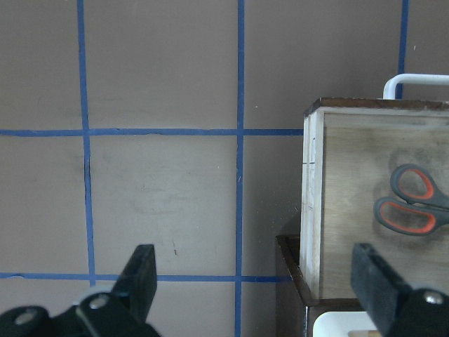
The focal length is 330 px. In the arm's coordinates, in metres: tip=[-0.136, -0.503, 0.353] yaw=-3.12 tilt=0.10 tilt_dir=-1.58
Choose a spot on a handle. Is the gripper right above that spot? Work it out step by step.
Handle: pixel (436, 217)
Spot straight below the gripper: (242, 169)
Offset right in the picture ~ 0.228 m
Offset up in the picture ~ -0.047 m
Picture right, in the arm's axes = (cos(yaw), sin(yaw)) = (cos(-3.12), sin(-3.12)) = (-1.000, -0.022)
Picture up, in the arm's axes = (-sin(yaw), cos(yaw)) = (0.022, -1.000)
Move = offset right * picture right + offset up * picture up = 0.228 * (-1.000, -0.022) + (-0.047) * (0.022, -1.000) = (-0.229, 0.042) m
New position = tip + move = (-0.136, -0.503) + (-0.229, 0.042) = (-0.365, -0.461) m
Length of the move = sqrt((-0.229)**2 + 0.042**2) = 0.233 m
Lined up (within 0.02 m)? 0.233 >= 0.02, so no
